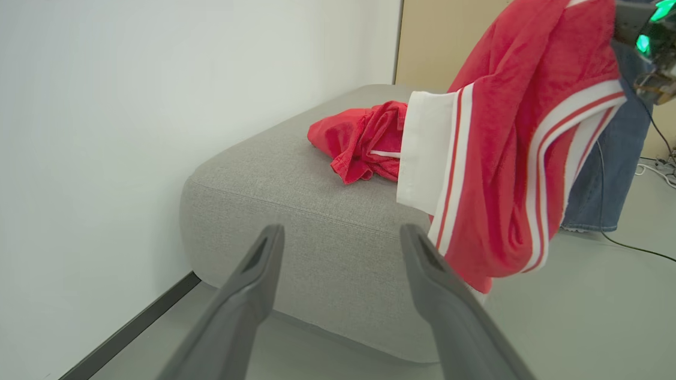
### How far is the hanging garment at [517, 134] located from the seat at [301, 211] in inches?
The seat at [301, 211] lies at a distance from the hanging garment at [517, 134] of about 12.1 inches.

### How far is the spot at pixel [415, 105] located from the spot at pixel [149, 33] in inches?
The spot at pixel [149, 33] lies at a distance from the spot at pixel [415, 105] of about 19.8 inches.

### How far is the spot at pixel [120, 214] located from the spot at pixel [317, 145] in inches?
The spot at pixel [317, 145] lies at a distance from the spot at pixel [120, 214] of about 15.0 inches.

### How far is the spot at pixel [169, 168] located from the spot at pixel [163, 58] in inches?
The spot at pixel [163, 58] lies at a distance from the spot at pixel [169, 168] of about 8.3 inches.

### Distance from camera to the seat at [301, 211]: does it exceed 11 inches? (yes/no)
yes

